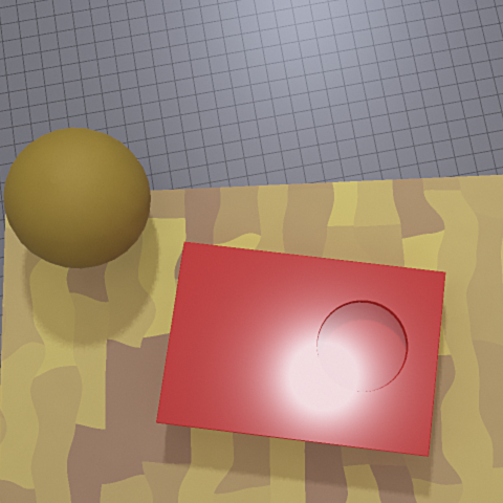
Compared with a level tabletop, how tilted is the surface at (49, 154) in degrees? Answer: ~23 degrees
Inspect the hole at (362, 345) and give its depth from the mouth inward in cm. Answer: ~1.1 centimetres
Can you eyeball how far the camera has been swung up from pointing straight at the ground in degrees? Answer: ~12 degrees
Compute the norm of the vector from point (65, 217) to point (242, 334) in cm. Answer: ~9.6 centimetres
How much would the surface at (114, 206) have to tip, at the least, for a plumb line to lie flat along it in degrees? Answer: ~40 degrees
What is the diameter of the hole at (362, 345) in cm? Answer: ~4.3 centimetres
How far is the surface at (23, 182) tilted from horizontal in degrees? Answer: ~26 degrees
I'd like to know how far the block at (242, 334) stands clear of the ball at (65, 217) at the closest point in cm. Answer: ~2.0 centimetres
